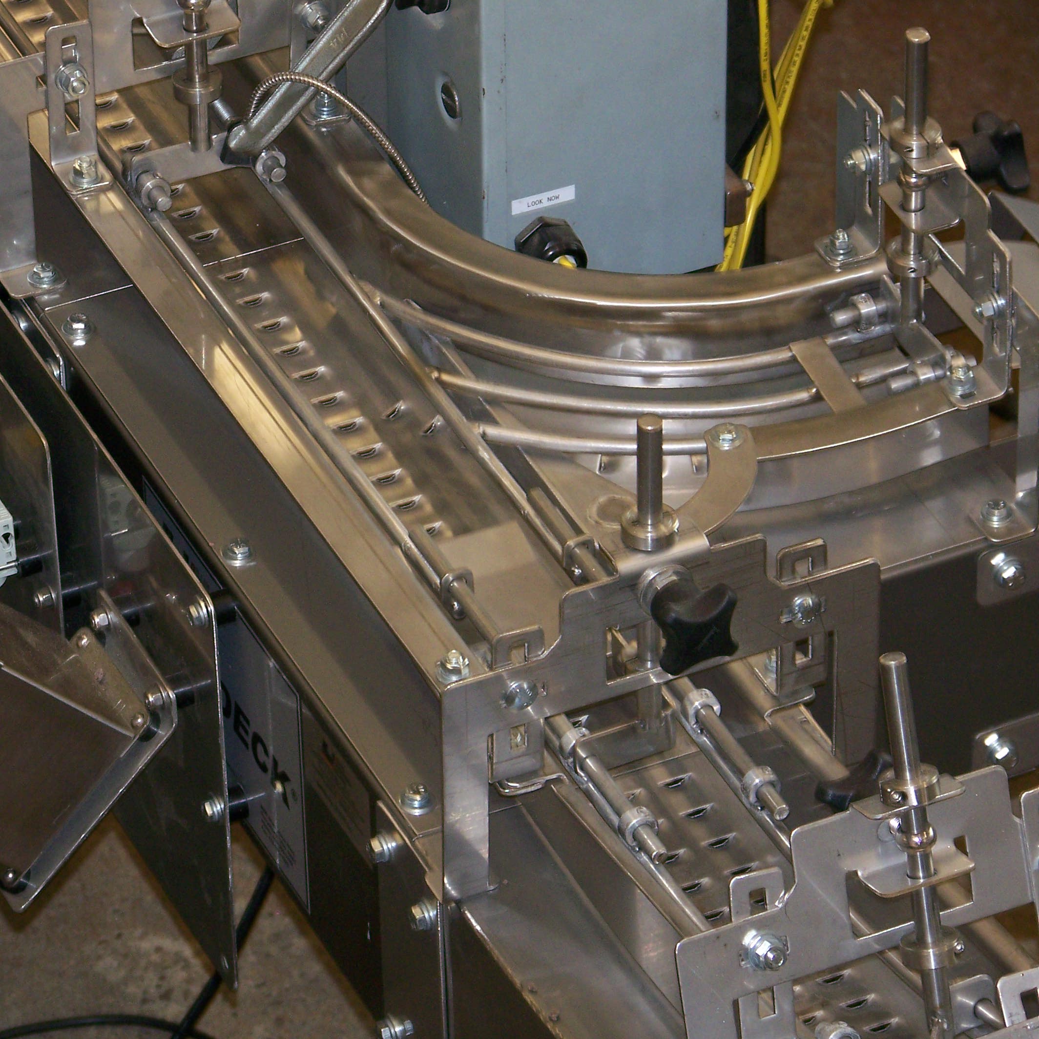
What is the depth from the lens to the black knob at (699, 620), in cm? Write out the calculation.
Opposite edges: (681, 577), (681, 674)
True size across the line of sight ≈ 4.8 cm
Apparent size = 674 - 577 = 97 px
Focal length ≈ 6560 px
Distance = focal length * true size / apparent size = 6560 * 4.8 / 97 = 324.6 cm
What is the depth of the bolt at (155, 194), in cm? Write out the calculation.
Opposite edges: (153, 172), (153, 211)
True size across the line of sight ≈ 2.2 cm
Apparent size = 211 - 172 = 39 px
Distance = focal length * true size / apparent size = 6560 * 2.2 / 39 = 370.1 cm
